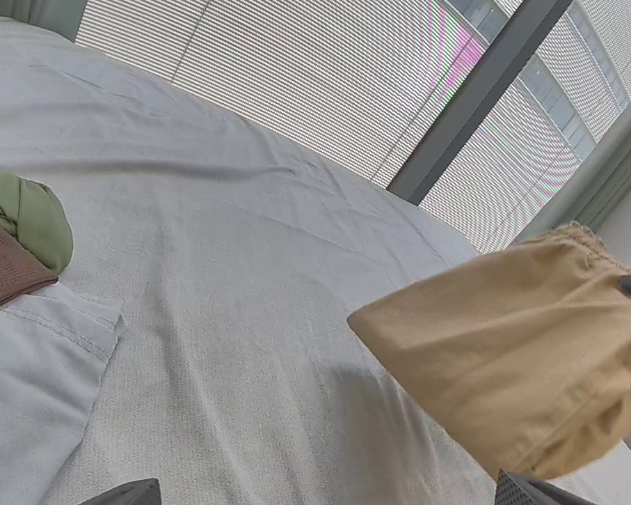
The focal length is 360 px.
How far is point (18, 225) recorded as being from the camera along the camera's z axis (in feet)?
0.800

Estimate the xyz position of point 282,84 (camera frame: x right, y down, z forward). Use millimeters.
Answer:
(-112, -580, 1199)

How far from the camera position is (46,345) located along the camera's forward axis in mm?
193

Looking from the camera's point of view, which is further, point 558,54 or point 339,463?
point 558,54

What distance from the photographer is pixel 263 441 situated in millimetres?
262

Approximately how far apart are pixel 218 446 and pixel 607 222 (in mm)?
2177

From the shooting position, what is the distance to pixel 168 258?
374 millimetres

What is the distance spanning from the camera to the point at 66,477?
16.2cm

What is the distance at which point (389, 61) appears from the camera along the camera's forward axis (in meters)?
1.241

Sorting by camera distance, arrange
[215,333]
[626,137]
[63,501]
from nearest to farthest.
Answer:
[63,501], [215,333], [626,137]

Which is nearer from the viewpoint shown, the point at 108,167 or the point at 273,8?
the point at 108,167

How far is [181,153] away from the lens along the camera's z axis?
59.8 cm

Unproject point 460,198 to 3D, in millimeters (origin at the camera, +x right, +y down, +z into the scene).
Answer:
(657, -257, 1574)

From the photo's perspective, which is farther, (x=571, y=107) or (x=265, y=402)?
(x=571, y=107)

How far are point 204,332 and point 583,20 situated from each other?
185.6cm

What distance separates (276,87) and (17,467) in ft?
4.147

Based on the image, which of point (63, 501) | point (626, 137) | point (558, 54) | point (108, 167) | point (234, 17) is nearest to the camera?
point (63, 501)

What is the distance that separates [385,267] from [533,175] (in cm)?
132.1

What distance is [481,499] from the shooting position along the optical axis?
0.324m

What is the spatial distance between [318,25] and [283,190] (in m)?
0.750

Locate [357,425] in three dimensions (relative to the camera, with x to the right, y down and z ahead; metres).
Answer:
(0.042, 0.171, 0.332)

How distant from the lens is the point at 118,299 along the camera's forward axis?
294 millimetres

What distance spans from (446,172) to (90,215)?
1.418 metres
